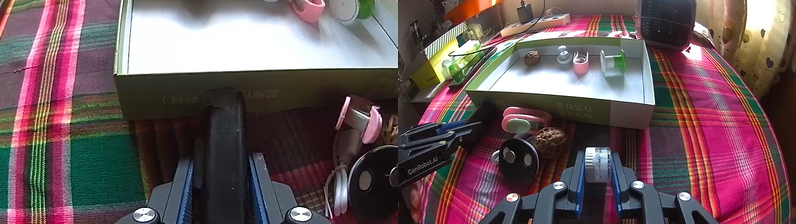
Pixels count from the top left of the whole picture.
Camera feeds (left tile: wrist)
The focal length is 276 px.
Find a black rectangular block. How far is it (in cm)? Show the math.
Position in the image: (223, 163)
Endpoints: (202, 166), (247, 167)
Apparent size = sqrt((247 - 202)^2 + (167 - 166)^2) = 45 px
Physical size ≈ 1.8 cm
Depth = focal length * physical size / apparent size = 276 * 1.8 / 45 = 11.0 cm
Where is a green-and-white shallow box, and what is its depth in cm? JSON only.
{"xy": [265, 92], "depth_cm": 14.1}
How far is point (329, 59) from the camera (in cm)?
19.9
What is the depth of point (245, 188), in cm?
10.3
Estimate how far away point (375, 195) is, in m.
0.119
